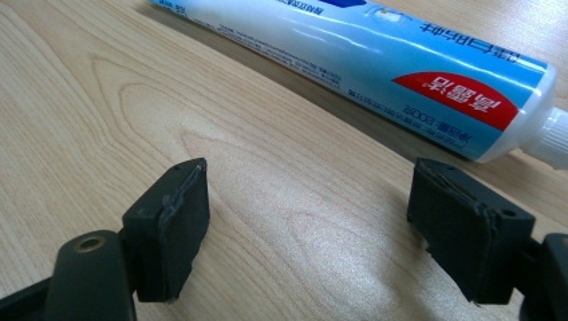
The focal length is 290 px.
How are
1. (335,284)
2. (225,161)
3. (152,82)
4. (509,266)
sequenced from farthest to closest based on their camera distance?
(152,82)
(225,161)
(335,284)
(509,266)

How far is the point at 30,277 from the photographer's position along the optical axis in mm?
97

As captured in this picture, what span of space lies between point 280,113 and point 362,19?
4.9 cm

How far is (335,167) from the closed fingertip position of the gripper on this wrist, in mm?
13

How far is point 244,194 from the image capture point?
0.111m

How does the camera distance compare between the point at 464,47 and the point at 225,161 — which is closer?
the point at 464,47

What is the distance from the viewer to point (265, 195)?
0.110 m

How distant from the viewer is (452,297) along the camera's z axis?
0.092 m

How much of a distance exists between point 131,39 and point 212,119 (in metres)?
0.074

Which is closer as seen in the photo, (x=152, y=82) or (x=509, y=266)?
(x=509, y=266)

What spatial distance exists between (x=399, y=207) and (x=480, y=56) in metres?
0.057

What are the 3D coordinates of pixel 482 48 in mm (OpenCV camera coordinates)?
(65, -37, 95)

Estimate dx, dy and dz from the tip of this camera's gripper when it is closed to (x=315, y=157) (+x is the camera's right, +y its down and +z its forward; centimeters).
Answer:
(0.4, -0.8, 0.6)

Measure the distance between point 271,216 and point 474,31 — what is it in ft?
0.485

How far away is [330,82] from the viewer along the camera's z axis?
0.122 metres

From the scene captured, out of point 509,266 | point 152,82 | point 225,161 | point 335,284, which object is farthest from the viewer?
point 152,82

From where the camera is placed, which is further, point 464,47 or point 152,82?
point 152,82

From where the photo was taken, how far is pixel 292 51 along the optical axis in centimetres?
12.2

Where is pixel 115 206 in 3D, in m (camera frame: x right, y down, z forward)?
(-0.063, 0.018, 0.109)

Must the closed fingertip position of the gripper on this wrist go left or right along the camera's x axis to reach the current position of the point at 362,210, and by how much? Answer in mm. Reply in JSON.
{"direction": "right", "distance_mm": 20}

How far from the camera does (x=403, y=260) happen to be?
9.8cm

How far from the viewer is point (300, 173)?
0.376 feet

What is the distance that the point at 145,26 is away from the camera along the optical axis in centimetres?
16.1

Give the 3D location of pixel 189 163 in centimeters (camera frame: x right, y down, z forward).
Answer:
(-2.8, 0.1, 8.7)

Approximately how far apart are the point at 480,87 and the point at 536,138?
0.026m

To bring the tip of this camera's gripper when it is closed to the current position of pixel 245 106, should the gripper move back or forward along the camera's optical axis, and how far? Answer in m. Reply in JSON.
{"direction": "forward", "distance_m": 0.019}

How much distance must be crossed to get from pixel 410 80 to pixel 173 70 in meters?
0.109
